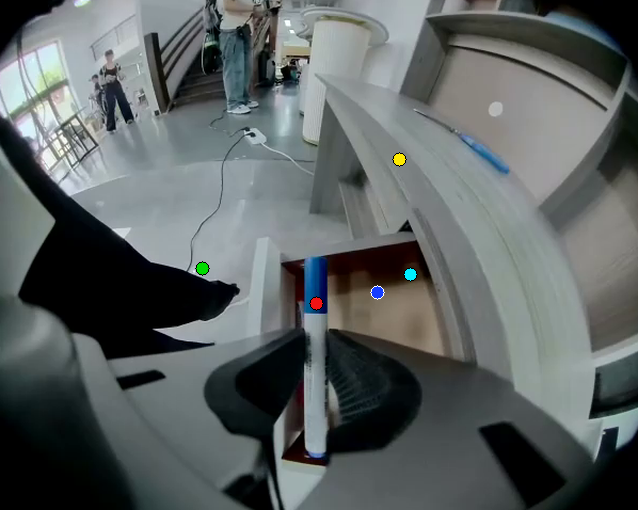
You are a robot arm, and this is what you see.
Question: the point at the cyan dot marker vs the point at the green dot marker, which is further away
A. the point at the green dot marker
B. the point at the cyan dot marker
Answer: A. the point at the green dot marker

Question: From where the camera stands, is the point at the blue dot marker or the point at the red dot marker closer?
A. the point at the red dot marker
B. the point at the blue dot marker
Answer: A. the point at the red dot marker

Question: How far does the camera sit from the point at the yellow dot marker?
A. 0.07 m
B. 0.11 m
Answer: A. 0.07 m

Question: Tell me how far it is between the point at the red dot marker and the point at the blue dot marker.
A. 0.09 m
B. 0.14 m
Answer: A. 0.09 m

